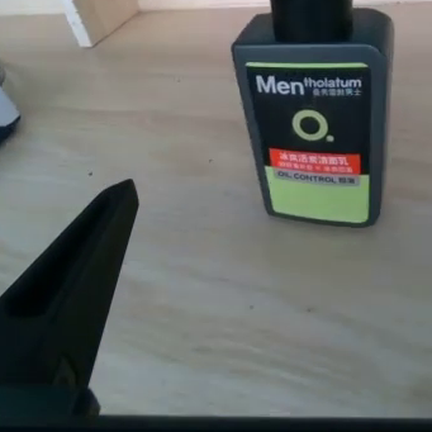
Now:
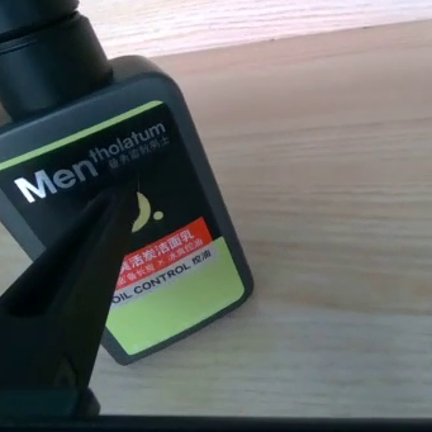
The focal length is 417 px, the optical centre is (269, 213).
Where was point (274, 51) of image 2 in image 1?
[400, 13]
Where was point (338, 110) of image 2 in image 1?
out of view
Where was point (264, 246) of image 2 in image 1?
[396, 162]
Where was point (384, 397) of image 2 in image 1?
out of view
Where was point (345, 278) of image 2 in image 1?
out of view
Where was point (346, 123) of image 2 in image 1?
out of view
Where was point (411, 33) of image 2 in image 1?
out of view
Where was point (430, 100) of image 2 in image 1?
out of view
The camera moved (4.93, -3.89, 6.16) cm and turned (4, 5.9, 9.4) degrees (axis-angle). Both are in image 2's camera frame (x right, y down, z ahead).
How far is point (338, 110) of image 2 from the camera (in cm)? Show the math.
Same point in image 1: out of view, so can't triangulate
Estimated depth ≈ 27.0 cm
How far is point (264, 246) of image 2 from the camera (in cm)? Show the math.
Same point in image 1: (396, 162)
Lens distortion: small
With the camera's turn undone = (396, 162) rotated by (-4, -5.9, -9.4) degrees = (342, 176)
Shift in x = 342 − 264 = 78 px
Pixels from centre = 342 − 269 = 73 px
Depth = (focal length × move right − pixels from centre × move ahead) / shift = (417 × 4.93 − 73 × 6.16) / 78 = (2055.81 − 449.68) / 78 = 1606.13 / 78 = 20.6 cm
